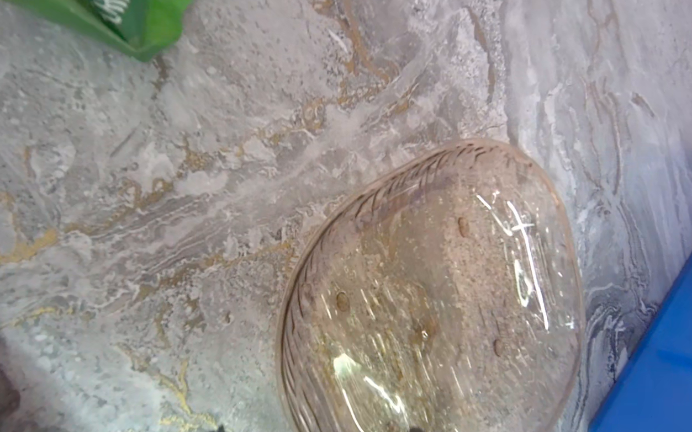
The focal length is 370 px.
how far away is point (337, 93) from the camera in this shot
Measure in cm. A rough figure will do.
15 centimetres
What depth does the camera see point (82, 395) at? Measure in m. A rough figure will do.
0.11 metres
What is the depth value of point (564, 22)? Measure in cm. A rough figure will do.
20 centimetres
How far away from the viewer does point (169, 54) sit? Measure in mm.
119 millimetres
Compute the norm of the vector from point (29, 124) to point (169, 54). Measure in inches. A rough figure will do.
2 inches
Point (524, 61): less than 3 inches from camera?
no
